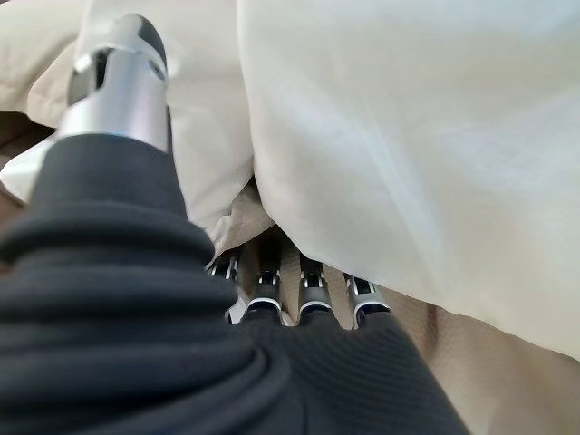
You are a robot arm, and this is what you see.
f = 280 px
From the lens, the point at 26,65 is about 19 inches away.
